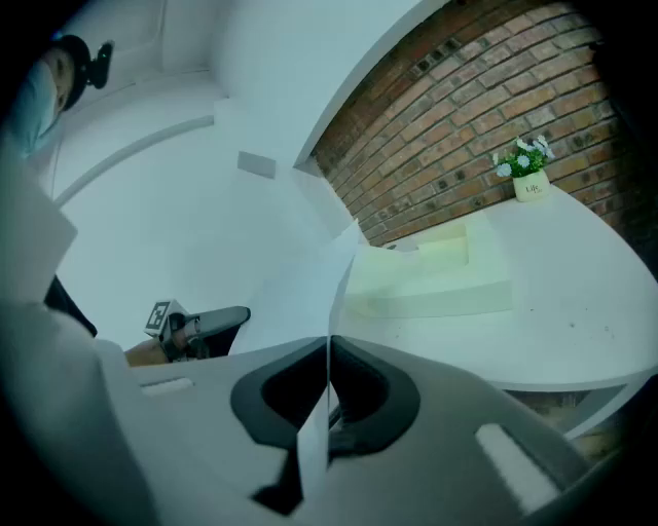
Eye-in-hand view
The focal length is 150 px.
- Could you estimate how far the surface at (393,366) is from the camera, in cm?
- 6 cm
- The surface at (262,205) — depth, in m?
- 0.75 m
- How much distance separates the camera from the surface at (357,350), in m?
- 0.08 m
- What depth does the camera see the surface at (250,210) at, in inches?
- 28 in
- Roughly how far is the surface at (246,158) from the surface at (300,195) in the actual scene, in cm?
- 38 cm
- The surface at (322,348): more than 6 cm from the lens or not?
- yes
